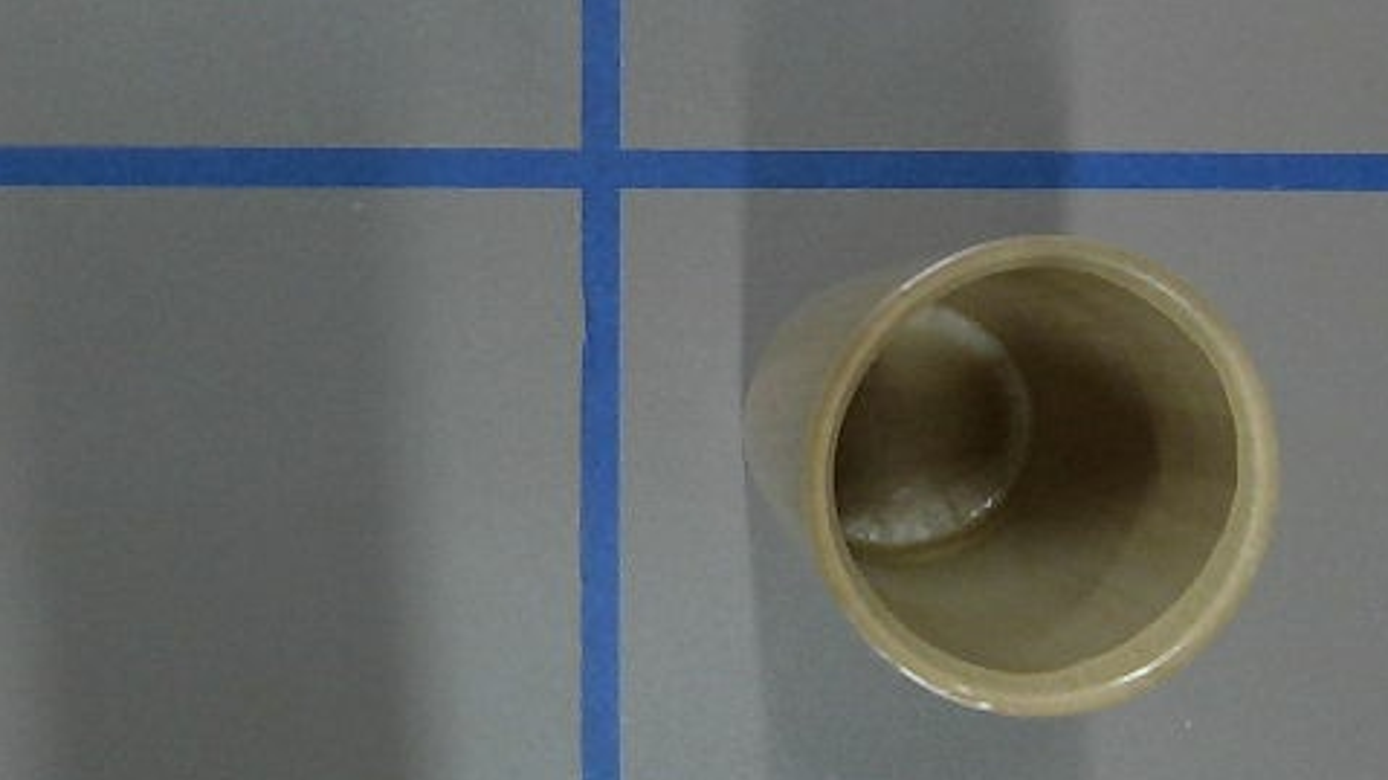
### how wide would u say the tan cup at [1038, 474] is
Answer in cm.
8.3

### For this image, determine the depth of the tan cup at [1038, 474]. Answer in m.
0.336

